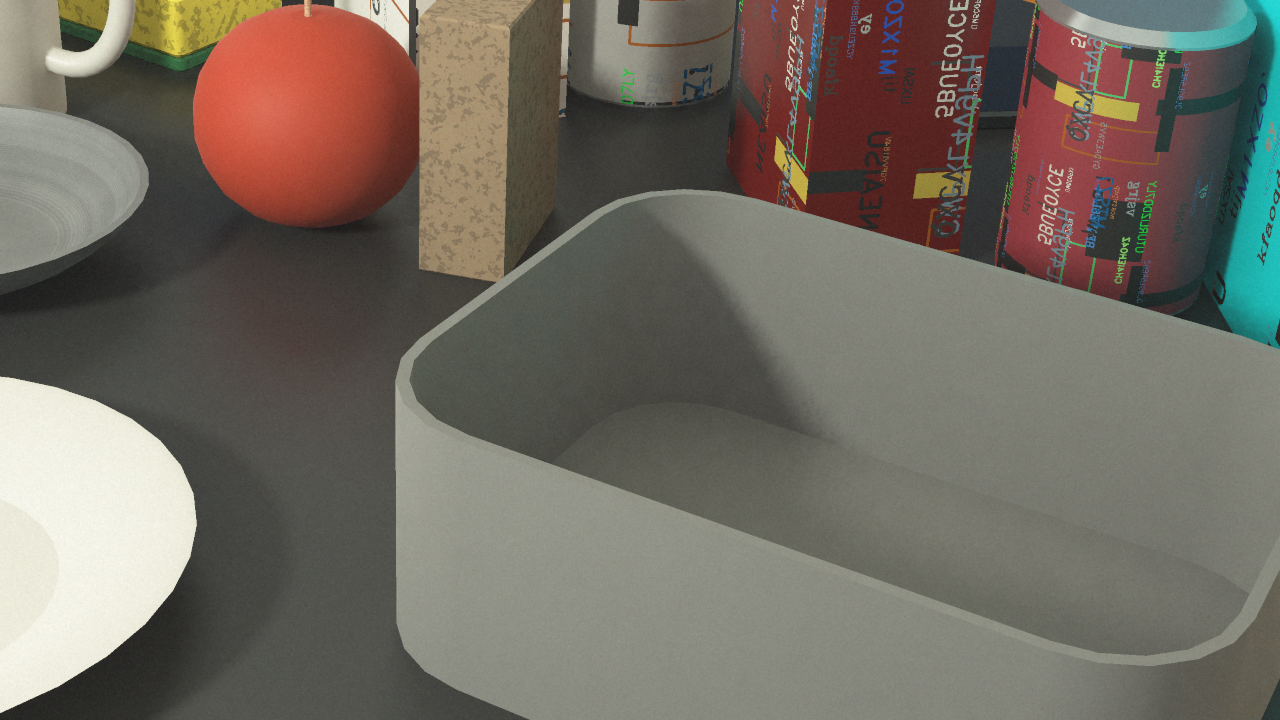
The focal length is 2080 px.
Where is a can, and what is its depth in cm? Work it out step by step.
Position in the image: (1124, 145)
Edges: (1017, 117), (1226, 162)
Span in the image = √((1226 − 1017)² + (162 − 117)²) = 214 px
Actual span ≈ 7.2 cm
Distance = focal length × actual span ÷ span in the image = 2080 × 7.2 ÷ 214 = 70.0 cm
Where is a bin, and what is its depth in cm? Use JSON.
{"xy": [844, 459], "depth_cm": 64.2}
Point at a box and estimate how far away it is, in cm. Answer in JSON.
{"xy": [487, 132], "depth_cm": 70.6}
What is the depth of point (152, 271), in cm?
72.8
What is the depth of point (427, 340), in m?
0.544
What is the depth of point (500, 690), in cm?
53.3
